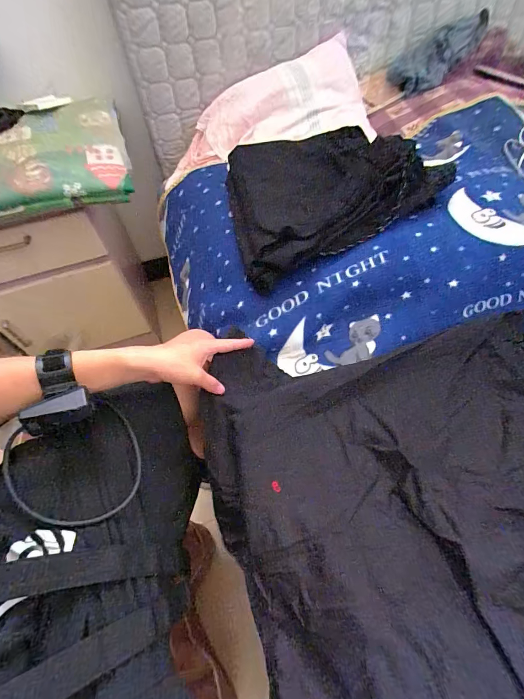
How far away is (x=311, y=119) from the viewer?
897 mm

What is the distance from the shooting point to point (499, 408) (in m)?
0.52

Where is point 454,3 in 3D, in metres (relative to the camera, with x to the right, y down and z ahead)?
(0.591, -1.063, 1.028)

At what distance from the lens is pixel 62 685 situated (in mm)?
282

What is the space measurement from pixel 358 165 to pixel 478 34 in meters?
0.86

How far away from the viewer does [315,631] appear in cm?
37.4

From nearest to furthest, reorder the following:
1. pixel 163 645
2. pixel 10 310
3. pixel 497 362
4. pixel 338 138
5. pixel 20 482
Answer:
pixel 163 645 → pixel 20 482 → pixel 497 362 → pixel 338 138 → pixel 10 310

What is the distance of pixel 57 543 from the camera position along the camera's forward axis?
0.35 m

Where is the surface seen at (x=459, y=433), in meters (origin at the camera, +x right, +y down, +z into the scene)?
(0.293, 0.124, 0.495)

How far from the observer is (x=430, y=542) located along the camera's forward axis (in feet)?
1.31

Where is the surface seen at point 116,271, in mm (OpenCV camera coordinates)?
(-464, -250, 1065)

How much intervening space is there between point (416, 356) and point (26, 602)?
0.57m

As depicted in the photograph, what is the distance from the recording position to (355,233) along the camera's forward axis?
57.3cm

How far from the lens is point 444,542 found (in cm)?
39.4

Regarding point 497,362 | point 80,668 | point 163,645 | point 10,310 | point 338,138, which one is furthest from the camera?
point 10,310

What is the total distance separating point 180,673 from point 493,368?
588 millimetres

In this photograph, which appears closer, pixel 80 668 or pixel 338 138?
pixel 80 668

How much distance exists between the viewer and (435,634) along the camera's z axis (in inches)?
14.14

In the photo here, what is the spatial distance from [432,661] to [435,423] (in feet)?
0.90

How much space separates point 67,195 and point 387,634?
918mm

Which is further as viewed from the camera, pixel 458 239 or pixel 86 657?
pixel 458 239

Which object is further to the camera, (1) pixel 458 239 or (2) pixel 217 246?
(2) pixel 217 246

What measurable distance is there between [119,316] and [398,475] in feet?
3.26
